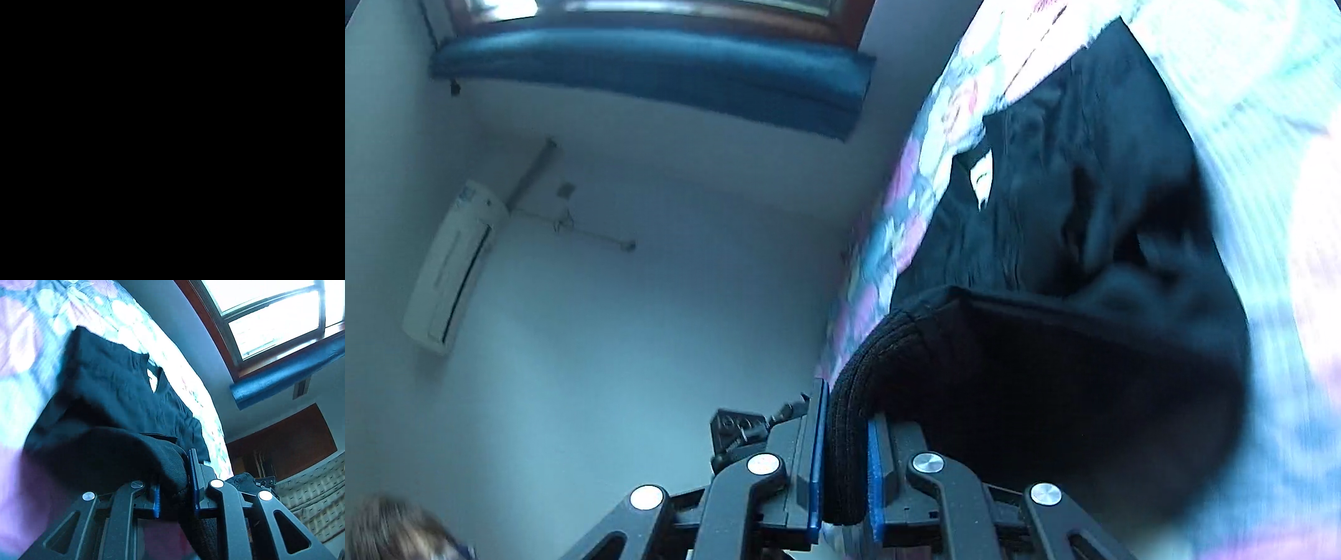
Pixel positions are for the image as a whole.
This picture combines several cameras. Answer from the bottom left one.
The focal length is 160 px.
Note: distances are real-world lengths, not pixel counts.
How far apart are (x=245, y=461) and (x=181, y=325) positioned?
1.940 m

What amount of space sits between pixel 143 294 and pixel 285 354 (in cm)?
131.3

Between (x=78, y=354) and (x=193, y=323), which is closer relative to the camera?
(x=78, y=354)

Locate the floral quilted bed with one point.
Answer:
[10,338]

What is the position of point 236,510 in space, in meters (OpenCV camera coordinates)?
(0.027, 0.040, 0.057)

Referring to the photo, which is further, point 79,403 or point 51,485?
point 79,403

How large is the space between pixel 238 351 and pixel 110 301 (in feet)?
3.418

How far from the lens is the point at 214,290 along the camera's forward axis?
72.9 cm

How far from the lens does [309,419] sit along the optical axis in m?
1.772

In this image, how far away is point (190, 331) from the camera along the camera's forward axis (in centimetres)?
84.9

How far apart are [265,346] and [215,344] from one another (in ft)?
2.131

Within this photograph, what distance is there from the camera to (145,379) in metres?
0.394

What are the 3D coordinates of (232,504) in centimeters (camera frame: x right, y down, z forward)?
(2.7, 3.9, 6.1)

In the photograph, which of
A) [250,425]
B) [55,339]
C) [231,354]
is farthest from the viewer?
[250,425]

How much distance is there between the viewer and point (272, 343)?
1149 mm

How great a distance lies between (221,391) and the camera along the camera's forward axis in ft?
4.509

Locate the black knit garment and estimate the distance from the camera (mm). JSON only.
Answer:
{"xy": [115, 392], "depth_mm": 270}

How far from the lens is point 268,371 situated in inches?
47.02

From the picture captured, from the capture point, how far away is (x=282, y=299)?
29.01 inches
